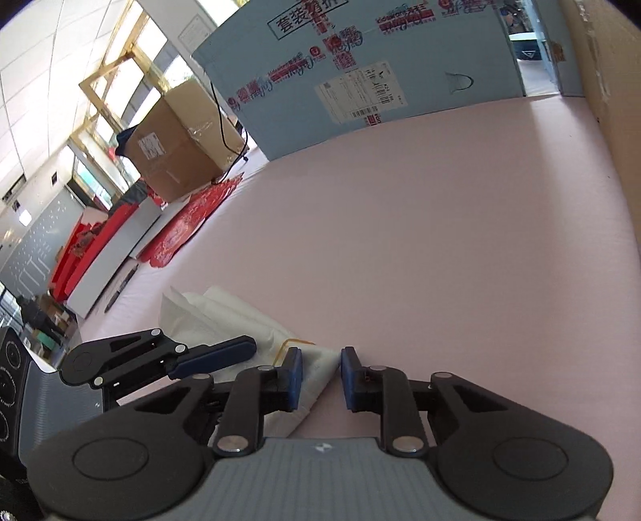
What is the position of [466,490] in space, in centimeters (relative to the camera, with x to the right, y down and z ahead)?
(2.6, 3.8, 4.0)

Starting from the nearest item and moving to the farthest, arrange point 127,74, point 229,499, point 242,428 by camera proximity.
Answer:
point 229,499 < point 242,428 < point 127,74

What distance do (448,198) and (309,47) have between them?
317 millimetres

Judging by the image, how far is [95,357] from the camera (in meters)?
0.16

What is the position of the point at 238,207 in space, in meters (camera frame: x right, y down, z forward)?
(-0.134, -0.124, 0.460)

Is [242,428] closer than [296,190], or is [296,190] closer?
[242,428]

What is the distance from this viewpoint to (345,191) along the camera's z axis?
30.9cm

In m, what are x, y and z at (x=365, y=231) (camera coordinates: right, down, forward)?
(0.036, -0.044, 0.244)

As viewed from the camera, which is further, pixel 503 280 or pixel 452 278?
pixel 452 278

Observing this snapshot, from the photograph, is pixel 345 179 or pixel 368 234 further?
pixel 345 179

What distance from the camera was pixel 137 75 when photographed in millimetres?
2400

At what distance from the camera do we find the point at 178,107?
1.931 ft

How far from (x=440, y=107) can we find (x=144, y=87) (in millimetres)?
3874

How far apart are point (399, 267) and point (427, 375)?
82 mm

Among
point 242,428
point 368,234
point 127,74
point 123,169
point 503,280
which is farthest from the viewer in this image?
point 123,169

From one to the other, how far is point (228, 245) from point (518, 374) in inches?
13.88

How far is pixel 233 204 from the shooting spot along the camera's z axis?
486 millimetres

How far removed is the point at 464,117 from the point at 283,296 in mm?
297

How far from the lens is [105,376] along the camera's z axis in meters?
0.15

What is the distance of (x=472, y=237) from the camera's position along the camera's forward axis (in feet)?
0.59

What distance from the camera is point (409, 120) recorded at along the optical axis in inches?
14.13

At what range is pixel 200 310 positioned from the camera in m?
0.21

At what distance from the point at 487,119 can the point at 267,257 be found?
294 millimetres
